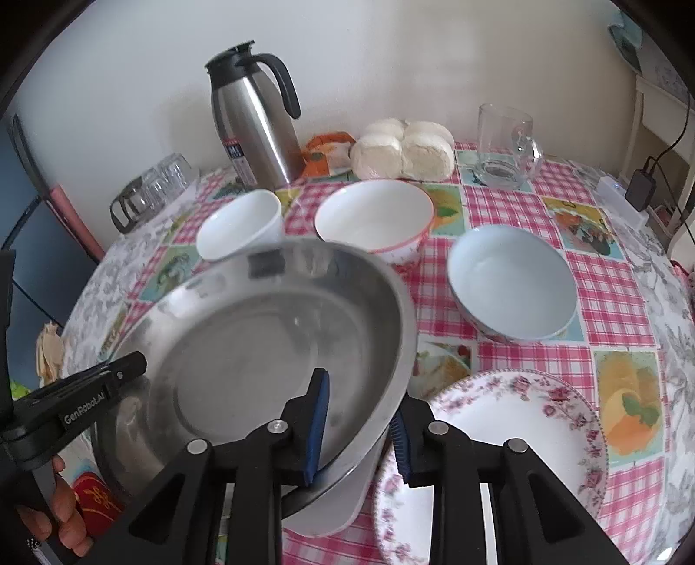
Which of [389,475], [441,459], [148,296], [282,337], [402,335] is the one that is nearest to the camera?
[441,459]

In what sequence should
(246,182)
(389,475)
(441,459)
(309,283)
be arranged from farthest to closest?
1. (246,182)
2. (309,283)
3. (389,475)
4. (441,459)

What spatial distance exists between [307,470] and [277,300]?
15.9cm

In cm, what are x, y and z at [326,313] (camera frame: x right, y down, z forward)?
(-1.7, 0.5, 18.7)

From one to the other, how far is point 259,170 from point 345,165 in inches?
5.73

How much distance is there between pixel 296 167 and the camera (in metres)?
0.422

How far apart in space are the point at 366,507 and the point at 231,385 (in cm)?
13.2

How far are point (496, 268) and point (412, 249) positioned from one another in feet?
0.264

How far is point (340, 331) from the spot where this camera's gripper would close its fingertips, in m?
0.050

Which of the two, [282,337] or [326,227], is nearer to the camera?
[282,337]

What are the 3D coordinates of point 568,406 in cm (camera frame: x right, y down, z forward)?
(16.5, 7.6, 14.3)

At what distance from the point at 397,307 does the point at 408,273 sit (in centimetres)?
13.1

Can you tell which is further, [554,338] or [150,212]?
[150,212]

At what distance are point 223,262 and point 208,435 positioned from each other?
149 millimetres

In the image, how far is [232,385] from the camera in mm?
167

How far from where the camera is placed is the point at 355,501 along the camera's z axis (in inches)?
5.40

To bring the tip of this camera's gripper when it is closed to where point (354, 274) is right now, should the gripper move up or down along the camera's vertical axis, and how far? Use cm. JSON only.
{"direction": "up", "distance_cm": 5.8}

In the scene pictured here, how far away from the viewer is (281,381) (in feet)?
0.530

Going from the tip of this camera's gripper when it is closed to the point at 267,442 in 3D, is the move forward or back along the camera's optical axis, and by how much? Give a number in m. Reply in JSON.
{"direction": "back", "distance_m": 0.061}

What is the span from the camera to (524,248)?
0.662 feet

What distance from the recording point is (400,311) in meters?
0.133

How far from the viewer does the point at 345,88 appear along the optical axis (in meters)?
0.403

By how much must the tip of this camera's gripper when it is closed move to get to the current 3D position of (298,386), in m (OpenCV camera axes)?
(-0.034, 0.012, 0.028)

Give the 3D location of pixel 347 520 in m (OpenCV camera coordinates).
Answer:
(-0.003, 0.135, 0.129)

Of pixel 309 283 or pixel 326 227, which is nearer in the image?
pixel 309 283

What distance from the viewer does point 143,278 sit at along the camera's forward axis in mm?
371

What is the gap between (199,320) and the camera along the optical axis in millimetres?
210
